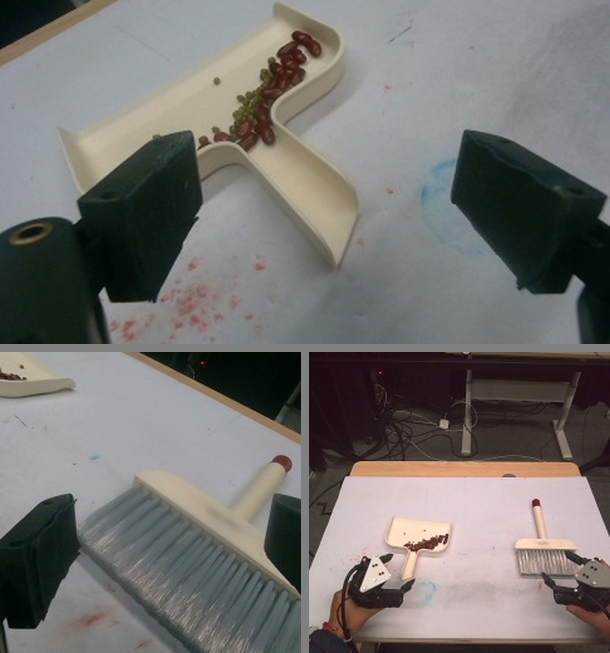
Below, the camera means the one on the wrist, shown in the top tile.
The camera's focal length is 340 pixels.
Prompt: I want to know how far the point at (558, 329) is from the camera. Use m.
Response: 0.114 m.

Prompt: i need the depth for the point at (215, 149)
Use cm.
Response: 17.6 cm.

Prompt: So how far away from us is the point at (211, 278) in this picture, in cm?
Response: 15.0 cm.

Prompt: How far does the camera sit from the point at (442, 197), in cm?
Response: 15.1 cm.

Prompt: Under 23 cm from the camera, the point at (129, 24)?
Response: No.

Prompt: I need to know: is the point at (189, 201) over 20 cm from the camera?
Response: No.

